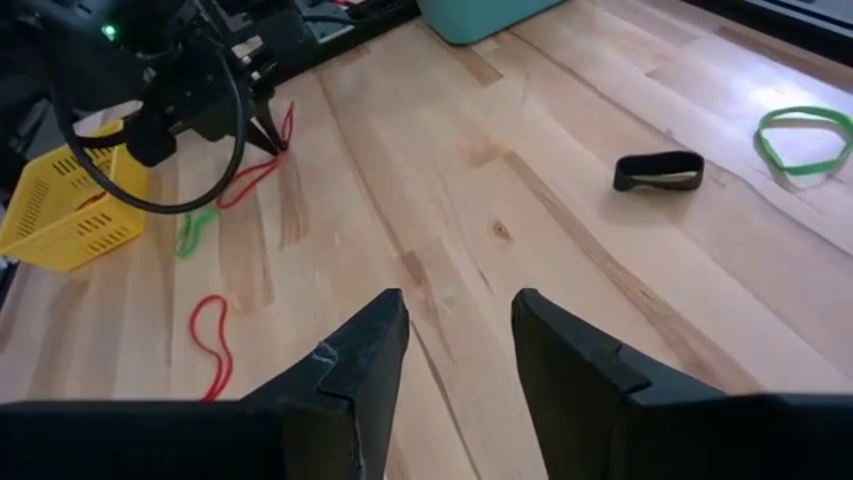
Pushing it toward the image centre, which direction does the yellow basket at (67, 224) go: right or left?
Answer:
right
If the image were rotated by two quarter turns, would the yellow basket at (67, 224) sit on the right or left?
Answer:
right
